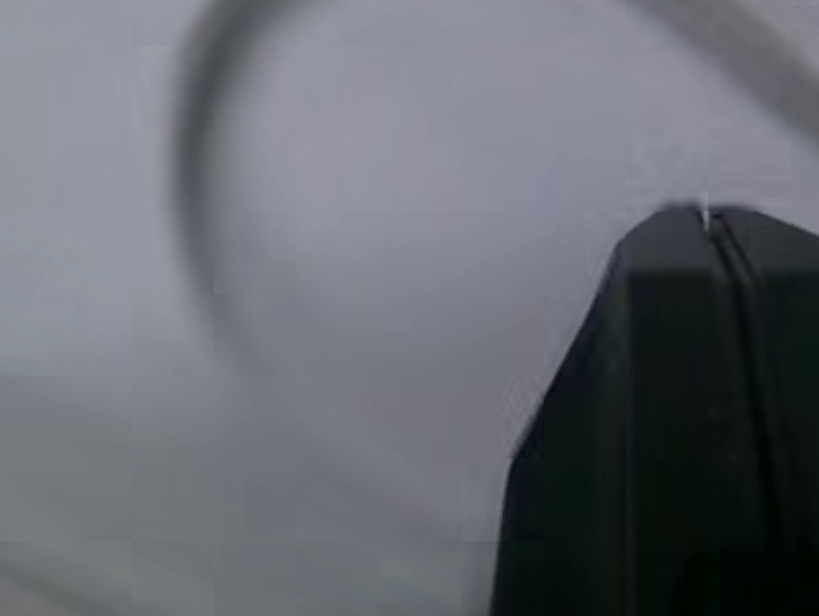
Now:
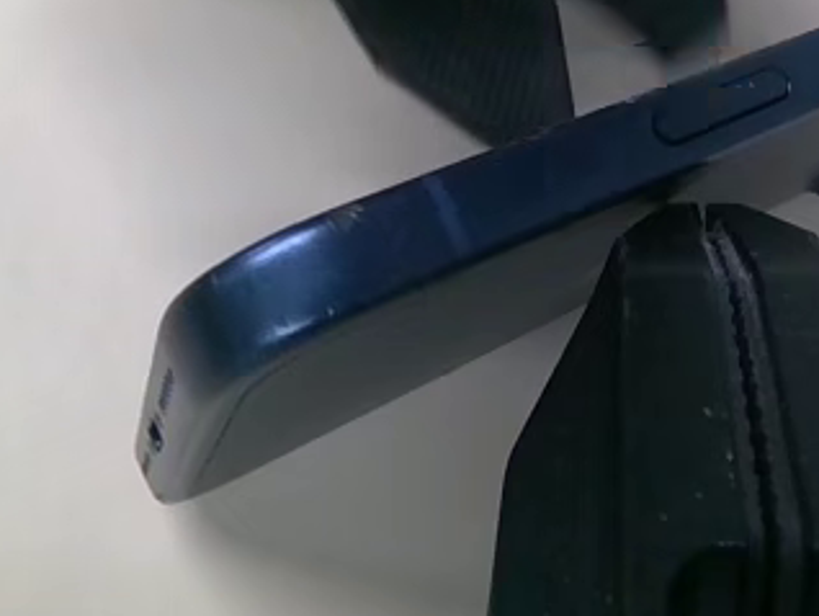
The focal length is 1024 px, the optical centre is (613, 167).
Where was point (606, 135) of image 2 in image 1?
moved
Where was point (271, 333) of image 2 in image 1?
moved
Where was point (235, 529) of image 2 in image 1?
out of view
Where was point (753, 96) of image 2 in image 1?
moved
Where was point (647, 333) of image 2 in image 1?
on the gripper
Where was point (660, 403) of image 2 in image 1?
on the gripper
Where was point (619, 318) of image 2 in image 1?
on the gripper
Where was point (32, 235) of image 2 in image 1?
out of view
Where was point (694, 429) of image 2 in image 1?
on the gripper
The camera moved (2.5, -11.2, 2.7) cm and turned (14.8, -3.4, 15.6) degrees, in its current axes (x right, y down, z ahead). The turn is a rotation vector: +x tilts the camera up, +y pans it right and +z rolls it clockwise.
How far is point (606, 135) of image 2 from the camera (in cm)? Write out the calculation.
Match in image 1: it moved, so can't triangulate
Depth ≈ 8.6 cm
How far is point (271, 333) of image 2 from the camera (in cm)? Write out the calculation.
Match in image 1: it moved, so can't triangulate
Depth ≈ 7.2 cm
